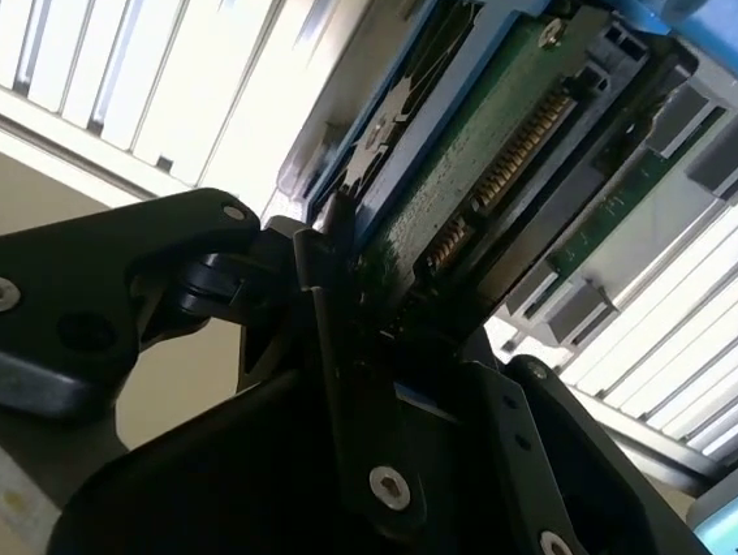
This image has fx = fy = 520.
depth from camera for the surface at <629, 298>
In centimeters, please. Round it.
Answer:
Close to 31 cm.
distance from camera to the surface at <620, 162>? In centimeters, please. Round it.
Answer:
Close to 9 cm.
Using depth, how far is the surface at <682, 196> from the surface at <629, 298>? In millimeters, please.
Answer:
Close to 69 mm.
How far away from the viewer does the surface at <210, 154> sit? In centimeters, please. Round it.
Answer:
Around 28 cm.
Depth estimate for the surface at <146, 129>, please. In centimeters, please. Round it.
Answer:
The depth is 27 cm.
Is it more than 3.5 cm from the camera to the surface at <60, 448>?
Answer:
yes
